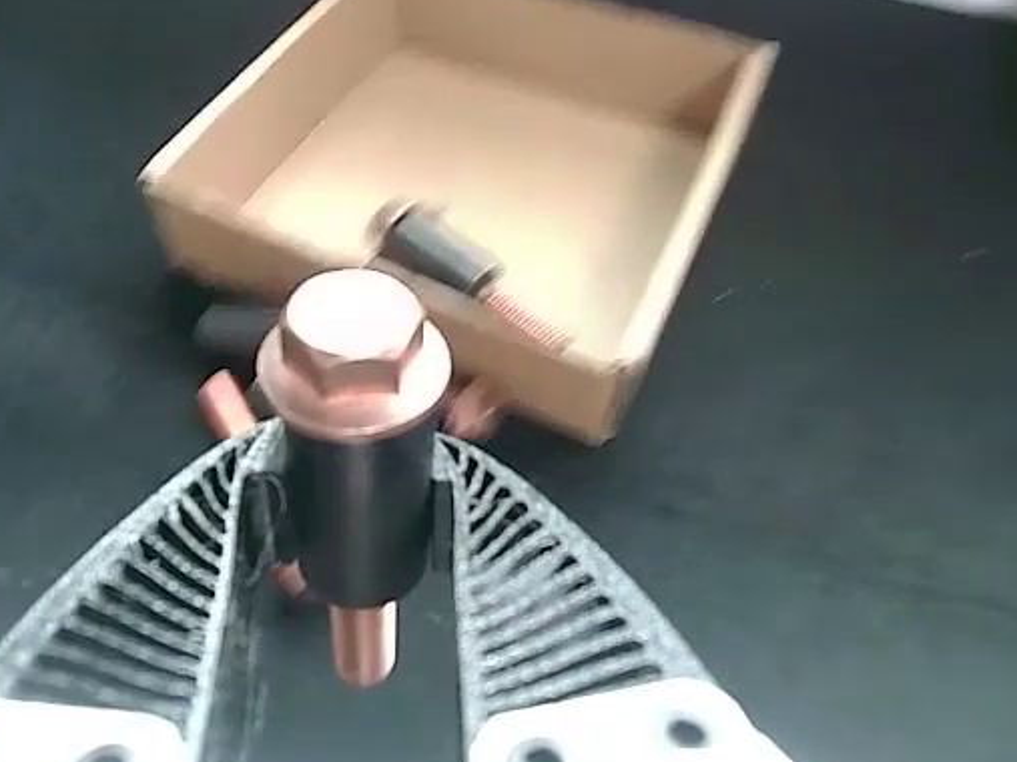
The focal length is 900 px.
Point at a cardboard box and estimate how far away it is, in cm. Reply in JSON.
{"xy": [552, 171], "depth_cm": 34.8}
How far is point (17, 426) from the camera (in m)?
0.274
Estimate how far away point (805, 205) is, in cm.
33.7
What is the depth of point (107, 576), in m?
0.094
